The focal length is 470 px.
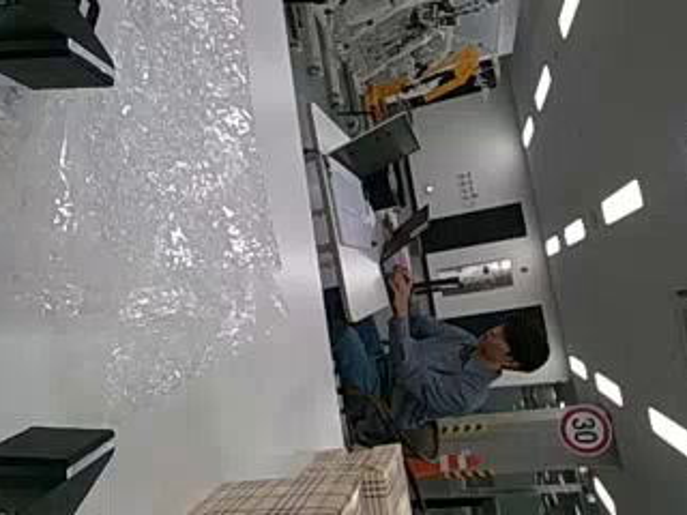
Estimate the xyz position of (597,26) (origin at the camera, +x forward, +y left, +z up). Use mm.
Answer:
(4449, -2442, 2218)

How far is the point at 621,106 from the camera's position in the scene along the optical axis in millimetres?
4224

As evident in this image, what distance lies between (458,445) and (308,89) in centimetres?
550.9

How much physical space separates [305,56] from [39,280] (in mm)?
3932

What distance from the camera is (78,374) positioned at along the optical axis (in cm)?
23.7

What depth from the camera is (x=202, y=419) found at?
0.33 metres

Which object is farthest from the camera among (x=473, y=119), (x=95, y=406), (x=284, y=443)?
(x=473, y=119)

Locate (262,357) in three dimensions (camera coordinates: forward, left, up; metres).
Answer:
(0.442, 0.076, -0.095)

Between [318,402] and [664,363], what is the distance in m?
4.83

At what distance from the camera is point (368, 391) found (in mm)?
1808

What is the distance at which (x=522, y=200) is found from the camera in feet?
23.96

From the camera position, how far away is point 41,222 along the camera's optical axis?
0.677 ft

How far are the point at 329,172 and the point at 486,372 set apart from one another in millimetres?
1094

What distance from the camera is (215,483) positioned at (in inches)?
13.10

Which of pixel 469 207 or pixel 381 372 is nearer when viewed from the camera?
pixel 381 372

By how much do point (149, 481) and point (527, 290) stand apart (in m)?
7.73

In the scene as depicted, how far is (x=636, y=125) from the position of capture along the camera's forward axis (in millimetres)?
4020

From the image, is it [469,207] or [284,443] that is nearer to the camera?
[284,443]

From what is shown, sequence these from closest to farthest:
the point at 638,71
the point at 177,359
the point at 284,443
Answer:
the point at 177,359
the point at 284,443
the point at 638,71

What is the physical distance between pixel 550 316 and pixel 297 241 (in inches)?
297.10

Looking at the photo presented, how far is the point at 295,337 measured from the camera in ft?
1.74

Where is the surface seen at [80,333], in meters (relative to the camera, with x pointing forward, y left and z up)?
(0.242, 0.138, -0.040)

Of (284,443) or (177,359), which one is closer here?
(177,359)
